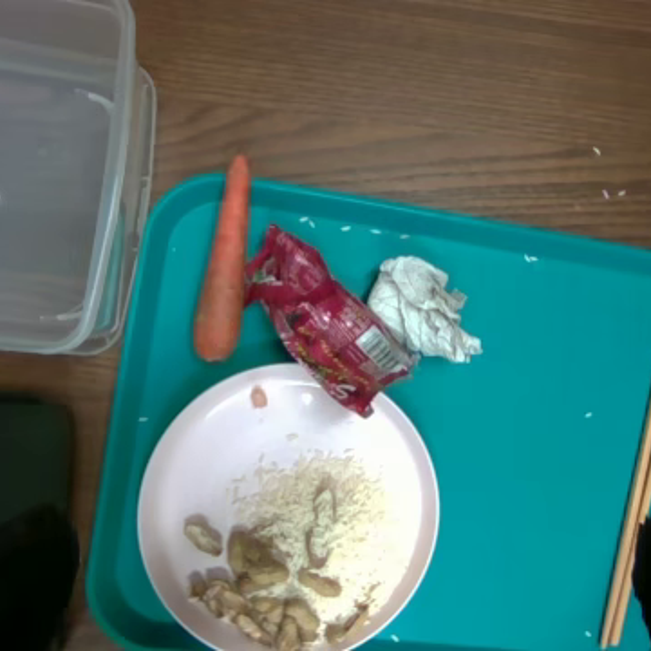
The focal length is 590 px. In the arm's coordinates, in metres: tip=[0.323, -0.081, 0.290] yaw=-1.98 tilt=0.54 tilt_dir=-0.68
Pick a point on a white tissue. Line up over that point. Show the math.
White tissue: pixel (415, 306)
Where the gripper would land: (283, 407)
Error right in the image ≈ 0.078 m
Error up in the image ≈ 0.063 m
Image right, in the arm's axes = (cos(yaw), sin(yaw)) = (cos(-1.98), sin(-1.98)) = (-0.398, -0.917)
Image up, in the arm's axes = (-sin(yaw), cos(yaw)) = (0.917, -0.398)
Move = error right · image right + error up · image up = 0.078 · (-0.398, -0.917) + 0.063 · (0.917, -0.398) = (0.027, -0.097) m
Target = tip + move = (0.323, -0.081) + (0.027, -0.097) = (0.350, -0.178) m
Distance to move = √(0.027² + (-0.097)²) = 0.101 m
Lined up before the move (within 0.02 m)? 0.101 ≥ 0.02, so no
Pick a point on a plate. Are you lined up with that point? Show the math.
Plate: pixel (230, 434)
Where the gripper would land: (283, 407)
Error right in the image ≈ -0.033 m
Error up in the image ≈ -0.019 m
Image right, in the arm's axes = (cos(yaw), sin(yaw)) = (cos(-1.98), sin(-1.98)) = (-0.398, -0.917)
Image up, in the arm's axes = (-sin(yaw), cos(yaw)) = (0.917, -0.398)
Move = error right · image right + error up · image up = -0.033 · (-0.398, -0.917) + (-0.019) · (0.917, -0.398) = (-0.004, 0.038) m
Target = tip + move = (0.323, -0.081) + (-0.004, 0.038) = (0.319, -0.043) m
Distance to move = √((-0.004)² + 0.038²) = 0.038 m
Lined up (within 0.02 m)? 0.038 ≥ 0.02, so no
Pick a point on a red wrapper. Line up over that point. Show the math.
Red wrapper: pixel (339, 340)
Where the gripper would land: (283, 407)
Error right in the image ≈ 0.034 m
Error up in the image ≈ 0.042 m
Image right, in the arm's axes = (cos(yaw), sin(yaw)) = (cos(-1.98), sin(-1.98)) = (-0.398, -0.917)
Image up, in the arm's axes = (-sin(yaw), cos(yaw)) = (0.917, -0.398)
Move = error right · image right + error up · image up = 0.034 · (-0.398, -0.917) + 0.042 · (0.917, -0.398) = (0.025, -0.048) m
Target = tip + move = (0.323, -0.081) + (0.025, -0.048) = (0.348, -0.129) m
Distance to move = √(0.025² + (-0.048)²) = 0.054 m
Lined up before the move (within 0.02 m)? 0.054 ≥ 0.02, so no
